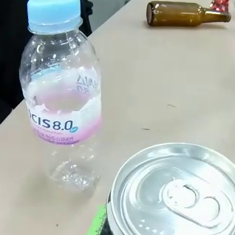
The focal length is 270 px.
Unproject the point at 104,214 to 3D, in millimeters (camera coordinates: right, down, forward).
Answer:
(-7, 46, 122)

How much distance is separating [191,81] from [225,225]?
0.32 metres

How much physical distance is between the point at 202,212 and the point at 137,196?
0.03 metres

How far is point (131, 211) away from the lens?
0.09 meters

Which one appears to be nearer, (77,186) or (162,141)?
(77,186)

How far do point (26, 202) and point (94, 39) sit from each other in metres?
0.34

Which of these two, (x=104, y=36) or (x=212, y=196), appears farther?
(x=104, y=36)

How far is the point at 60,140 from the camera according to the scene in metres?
0.18

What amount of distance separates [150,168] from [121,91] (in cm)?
26.2

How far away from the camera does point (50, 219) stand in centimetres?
21.9

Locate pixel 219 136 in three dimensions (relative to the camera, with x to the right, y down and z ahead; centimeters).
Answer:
(12.1, 2.1, 30.0)

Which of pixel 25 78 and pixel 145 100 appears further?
pixel 145 100

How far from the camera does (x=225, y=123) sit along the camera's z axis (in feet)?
1.04

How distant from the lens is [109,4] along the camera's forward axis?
1.05 meters

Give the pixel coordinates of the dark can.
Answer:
[180, 197]

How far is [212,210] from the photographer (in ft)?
0.29

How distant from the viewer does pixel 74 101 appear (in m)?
0.17

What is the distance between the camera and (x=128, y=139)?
29.5 centimetres
